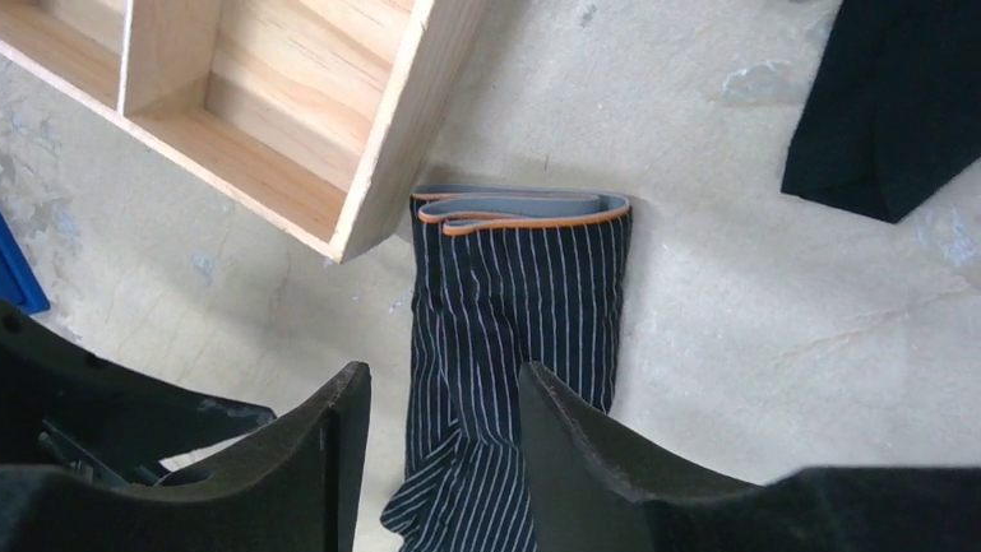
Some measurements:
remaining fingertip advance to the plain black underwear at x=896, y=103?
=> About 58 mm
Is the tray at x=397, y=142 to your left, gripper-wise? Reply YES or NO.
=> YES
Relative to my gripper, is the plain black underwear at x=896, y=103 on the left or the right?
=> Right
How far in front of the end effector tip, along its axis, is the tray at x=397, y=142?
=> About 87 mm
